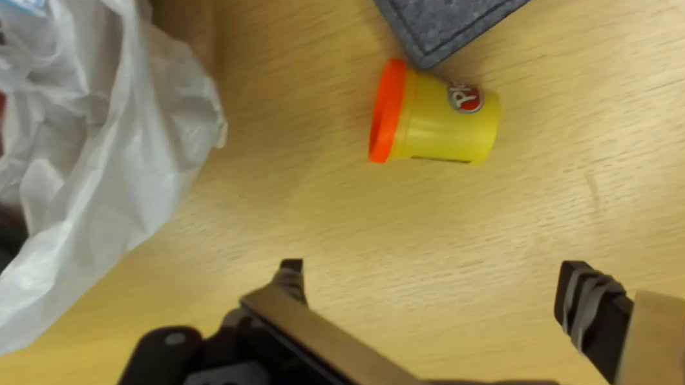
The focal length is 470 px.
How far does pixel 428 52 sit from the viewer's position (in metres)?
0.220

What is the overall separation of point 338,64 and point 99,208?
0.463 feet

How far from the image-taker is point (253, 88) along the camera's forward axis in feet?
0.902

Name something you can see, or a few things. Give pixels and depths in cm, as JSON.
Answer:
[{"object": "open bag", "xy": [114, 136], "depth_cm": 20.4}, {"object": "block", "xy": [463, 7], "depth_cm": 20.9}]

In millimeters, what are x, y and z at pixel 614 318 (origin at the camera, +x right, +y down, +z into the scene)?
(74, 34, 128)

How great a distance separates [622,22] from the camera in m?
0.232

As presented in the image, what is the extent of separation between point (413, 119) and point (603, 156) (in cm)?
12.3

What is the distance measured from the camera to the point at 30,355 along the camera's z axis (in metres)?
0.412

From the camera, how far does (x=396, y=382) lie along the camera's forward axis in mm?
83

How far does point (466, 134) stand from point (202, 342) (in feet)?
0.502

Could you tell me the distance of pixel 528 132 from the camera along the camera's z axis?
26.2 cm

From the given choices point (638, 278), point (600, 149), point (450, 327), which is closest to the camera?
point (600, 149)

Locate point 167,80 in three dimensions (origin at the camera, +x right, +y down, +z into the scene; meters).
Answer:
(-0.079, -0.051, 0.217)

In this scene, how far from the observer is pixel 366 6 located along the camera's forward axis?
0.246 metres

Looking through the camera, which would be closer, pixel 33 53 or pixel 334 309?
pixel 33 53

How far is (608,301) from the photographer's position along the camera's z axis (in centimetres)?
13.2

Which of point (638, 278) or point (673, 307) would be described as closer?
point (673, 307)

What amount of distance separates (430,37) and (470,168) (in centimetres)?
8.8
